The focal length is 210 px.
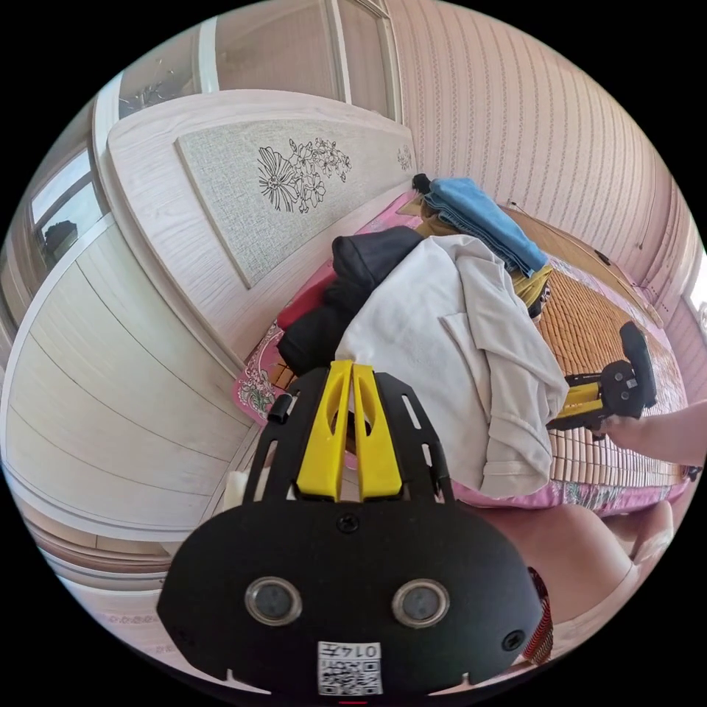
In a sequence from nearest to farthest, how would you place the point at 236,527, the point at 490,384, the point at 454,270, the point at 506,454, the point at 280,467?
1. the point at 236,527
2. the point at 280,467
3. the point at 506,454
4. the point at 490,384
5. the point at 454,270

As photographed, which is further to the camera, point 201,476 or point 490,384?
point 201,476

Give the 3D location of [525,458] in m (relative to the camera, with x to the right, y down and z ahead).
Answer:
(0.152, 0.087, 0.137)

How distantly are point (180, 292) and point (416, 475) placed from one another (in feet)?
1.346

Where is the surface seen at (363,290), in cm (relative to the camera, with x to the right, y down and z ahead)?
(0.7, -7.3, 20.8)

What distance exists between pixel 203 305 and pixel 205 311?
0.012 meters

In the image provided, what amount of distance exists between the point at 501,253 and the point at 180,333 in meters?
0.720

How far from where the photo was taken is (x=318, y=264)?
0.560 metres

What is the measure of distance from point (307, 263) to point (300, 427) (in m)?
0.537

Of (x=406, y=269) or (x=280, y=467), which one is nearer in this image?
(x=280, y=467)

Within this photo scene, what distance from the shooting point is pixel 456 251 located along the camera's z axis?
266 millimetres

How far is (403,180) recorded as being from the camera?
3.285 ft

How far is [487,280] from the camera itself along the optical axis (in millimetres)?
243

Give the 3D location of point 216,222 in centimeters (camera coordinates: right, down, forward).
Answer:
(-25.0, -24.7, 26.9)

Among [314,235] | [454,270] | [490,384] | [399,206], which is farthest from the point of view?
[399,206]

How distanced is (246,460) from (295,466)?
0.934 metres

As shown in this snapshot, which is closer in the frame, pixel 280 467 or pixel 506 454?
pixel 280 467

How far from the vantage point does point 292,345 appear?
213mm

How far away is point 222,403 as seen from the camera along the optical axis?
600 mm

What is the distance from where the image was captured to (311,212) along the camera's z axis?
460mm

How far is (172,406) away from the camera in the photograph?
1.392ft

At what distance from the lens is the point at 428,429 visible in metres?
0.079

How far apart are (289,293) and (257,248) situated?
0.147 m
